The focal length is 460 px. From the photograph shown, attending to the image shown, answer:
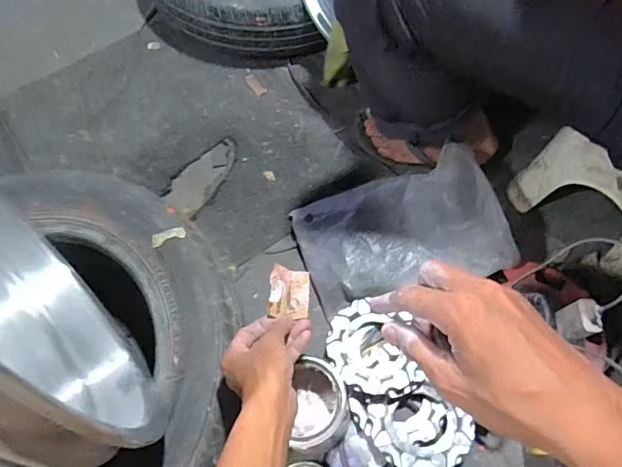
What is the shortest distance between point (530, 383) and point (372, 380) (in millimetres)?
404

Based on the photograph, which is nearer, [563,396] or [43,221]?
[563,396]

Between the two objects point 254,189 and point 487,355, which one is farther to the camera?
point 254,189

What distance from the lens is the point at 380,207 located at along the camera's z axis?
2.356ft

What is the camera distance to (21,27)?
1.04 m

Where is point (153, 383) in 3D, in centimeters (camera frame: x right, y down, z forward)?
(-18.3, 17.4, 53.7)

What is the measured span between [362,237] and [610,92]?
0.36 m

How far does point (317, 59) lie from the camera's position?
928 mm

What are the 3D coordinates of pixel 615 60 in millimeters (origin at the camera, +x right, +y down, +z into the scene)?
(300, -171, 456)

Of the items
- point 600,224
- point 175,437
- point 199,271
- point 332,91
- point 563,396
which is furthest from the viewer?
point 332,91

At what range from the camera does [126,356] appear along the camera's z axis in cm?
56.2

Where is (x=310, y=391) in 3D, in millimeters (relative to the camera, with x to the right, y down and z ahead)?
(0, 205, 601)

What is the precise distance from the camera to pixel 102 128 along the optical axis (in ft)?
2.90

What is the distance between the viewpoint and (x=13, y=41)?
101.5 cm

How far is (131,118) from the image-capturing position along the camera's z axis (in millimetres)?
893

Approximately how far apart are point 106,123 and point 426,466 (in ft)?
2.63

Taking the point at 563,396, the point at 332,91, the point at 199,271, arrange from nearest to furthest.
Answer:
the point at 563,396 → the point at 199,271 → the point at 332,91

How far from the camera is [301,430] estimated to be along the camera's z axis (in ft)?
1.89

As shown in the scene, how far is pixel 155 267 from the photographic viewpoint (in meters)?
0.59

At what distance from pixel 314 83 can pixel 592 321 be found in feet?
2.08

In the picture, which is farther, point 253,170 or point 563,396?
point 253,170

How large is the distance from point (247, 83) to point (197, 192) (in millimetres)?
265

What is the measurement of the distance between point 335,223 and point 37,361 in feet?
1.45
